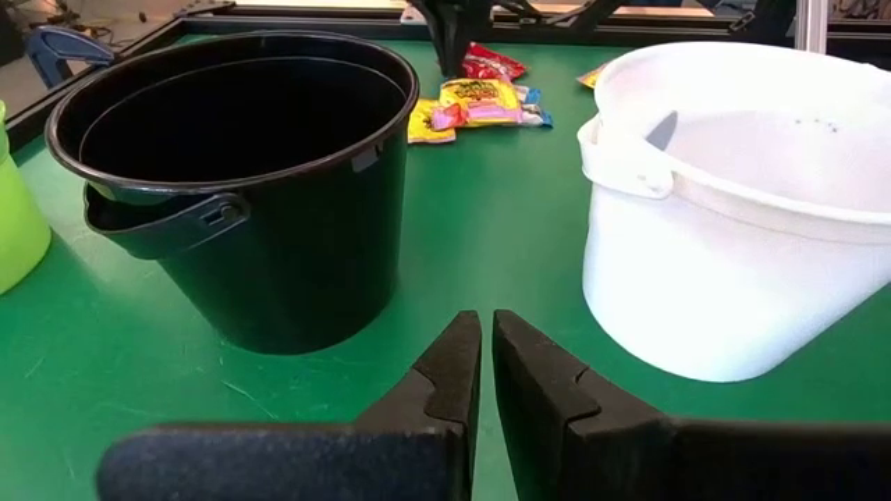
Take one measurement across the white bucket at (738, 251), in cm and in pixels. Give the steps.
Actual size ≈ 14.3 cm
Edges: (734, 109), (734, 380)
Size in the image = 380 − 109 = 271 px
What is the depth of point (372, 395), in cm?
21.4
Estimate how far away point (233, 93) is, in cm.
24.6
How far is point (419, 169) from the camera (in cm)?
34.9
